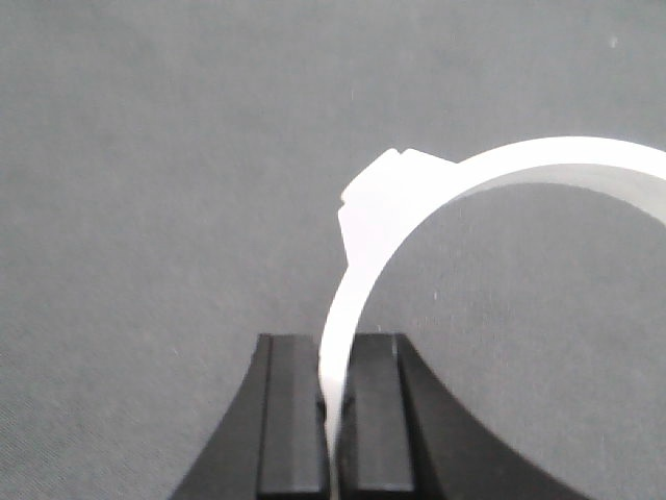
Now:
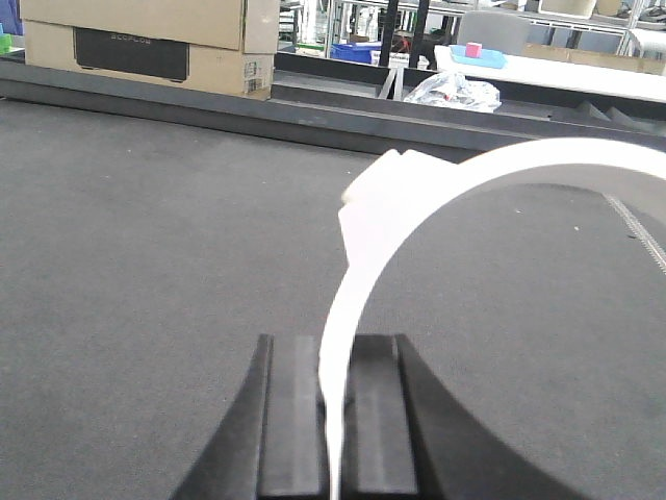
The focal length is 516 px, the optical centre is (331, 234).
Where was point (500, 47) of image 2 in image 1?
out of view
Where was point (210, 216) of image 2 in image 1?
[176, 47]
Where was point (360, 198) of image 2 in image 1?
moved
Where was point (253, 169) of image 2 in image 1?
out of view
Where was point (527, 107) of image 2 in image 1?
out of view
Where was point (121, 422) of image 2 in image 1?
[32, 382]
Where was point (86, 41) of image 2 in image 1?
out of view
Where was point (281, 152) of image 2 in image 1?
out of view
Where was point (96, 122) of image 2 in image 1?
out of view
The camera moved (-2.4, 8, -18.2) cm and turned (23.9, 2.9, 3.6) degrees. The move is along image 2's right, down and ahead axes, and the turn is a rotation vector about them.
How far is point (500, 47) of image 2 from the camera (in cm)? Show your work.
In image 1: out of view, so can't triangulate
Depth by eye ≈ 282.2 cm
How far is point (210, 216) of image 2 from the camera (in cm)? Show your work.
In image 1: (176, 47)
Lens distortion: small
Without the rotation = (176, 47) rotated by (-23.9, -2.9, -3.6) degrees = (152, 279)
Disparity in y = 279 - 216 = 63 px
Pixels from centre = 279 - 234 = 45 px
Depth = (focal length × move down - pixels from centre × move ahead) / disparity = (516 × 8 - 45 × (-18.2)) / 63 = (4128 - (-819)) / 63 = 4947 / 63 = 78.5 cm
